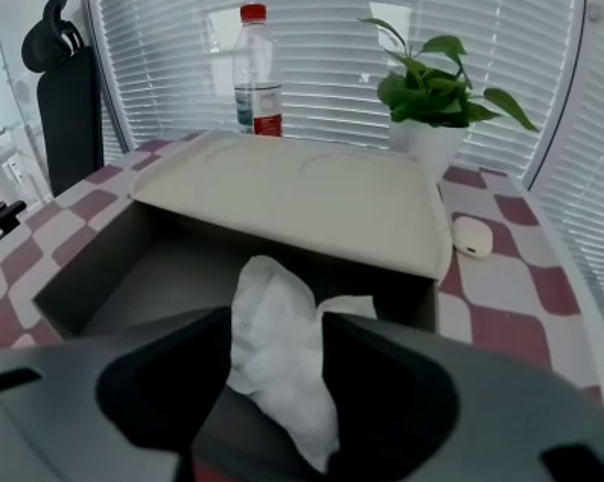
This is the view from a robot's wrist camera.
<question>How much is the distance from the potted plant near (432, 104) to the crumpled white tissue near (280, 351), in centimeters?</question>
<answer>28.6cm</answer>
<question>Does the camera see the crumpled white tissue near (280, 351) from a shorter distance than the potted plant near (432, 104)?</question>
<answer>yes</answer>
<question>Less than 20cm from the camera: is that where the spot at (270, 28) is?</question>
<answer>no</answer>
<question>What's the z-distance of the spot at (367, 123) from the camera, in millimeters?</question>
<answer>About 405mm.</answer>
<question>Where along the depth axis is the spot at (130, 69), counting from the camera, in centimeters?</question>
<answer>41.3cm or so.</answer>
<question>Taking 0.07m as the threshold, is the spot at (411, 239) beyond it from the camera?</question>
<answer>yes</answer>
